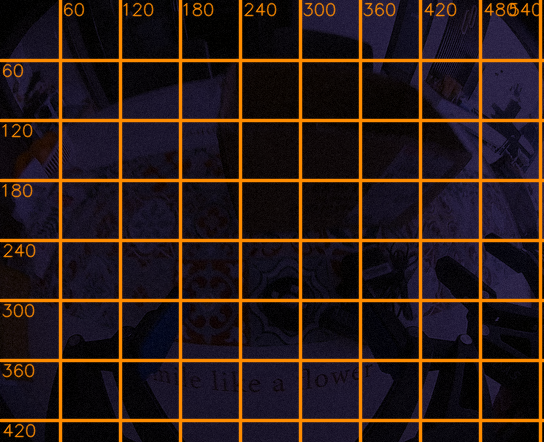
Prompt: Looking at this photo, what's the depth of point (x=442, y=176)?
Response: 15.0 centimeters

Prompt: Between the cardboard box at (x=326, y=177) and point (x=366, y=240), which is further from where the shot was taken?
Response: point (x=366, y=240)

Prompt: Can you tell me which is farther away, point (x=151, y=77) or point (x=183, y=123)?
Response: point (x=151, y=77)

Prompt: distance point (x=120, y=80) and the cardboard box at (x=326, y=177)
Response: 75.4 centimeters

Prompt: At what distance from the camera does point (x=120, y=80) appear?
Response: 41.9 centimeters

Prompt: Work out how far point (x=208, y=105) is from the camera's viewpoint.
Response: 37.9 centimeters

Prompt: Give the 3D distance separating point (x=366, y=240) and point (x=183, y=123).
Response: 38.9 centimeters

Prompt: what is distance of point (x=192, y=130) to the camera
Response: 34.3 centimeters

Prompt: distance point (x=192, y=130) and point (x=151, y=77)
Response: 37.0 centimeters

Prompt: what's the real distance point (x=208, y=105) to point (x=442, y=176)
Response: 43.8 centimeters

